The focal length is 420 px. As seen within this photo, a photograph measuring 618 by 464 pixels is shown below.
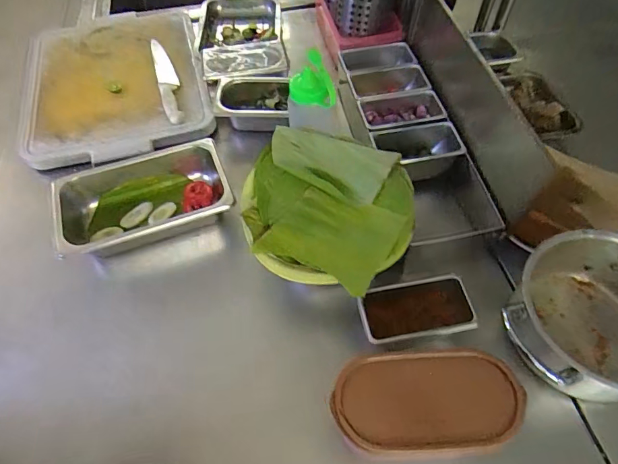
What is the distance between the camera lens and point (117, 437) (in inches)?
20.88

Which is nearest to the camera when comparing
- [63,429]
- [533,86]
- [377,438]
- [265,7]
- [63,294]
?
[377,438]

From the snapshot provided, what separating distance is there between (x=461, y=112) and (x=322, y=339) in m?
0.446

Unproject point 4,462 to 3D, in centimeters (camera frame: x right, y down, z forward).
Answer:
(-36.7, 27.8, 50.8)

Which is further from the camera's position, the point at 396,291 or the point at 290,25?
the point at 290,25

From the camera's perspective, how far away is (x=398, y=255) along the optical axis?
0.542 metres

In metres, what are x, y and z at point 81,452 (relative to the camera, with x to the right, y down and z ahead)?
(-0.280, 0.272, 0.520)

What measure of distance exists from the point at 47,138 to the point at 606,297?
0.934m

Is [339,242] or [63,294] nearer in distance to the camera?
[339,242]

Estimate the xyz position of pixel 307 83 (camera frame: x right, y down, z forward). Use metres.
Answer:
(-0.002, -0.210, 0.598)

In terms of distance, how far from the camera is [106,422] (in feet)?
1.758

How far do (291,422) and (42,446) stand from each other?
12.08 inches

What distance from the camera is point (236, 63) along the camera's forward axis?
32.96 inches

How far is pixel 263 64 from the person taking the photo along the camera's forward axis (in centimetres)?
80.9

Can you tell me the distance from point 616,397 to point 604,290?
0.145 meters

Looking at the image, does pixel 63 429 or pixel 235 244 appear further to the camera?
pixel 235 244

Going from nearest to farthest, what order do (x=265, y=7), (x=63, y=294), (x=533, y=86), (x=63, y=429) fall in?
(x=63, y=429), (x=63, y=294), (x=533, y=86), (x=265, y=7)

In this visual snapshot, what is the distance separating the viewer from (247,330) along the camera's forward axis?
0.614 meters

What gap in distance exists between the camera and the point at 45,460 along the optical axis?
0.512m

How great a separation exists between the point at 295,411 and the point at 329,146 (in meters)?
0.370

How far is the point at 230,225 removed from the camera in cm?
67.9

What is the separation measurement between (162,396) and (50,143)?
0.503m

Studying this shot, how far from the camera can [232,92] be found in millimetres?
809
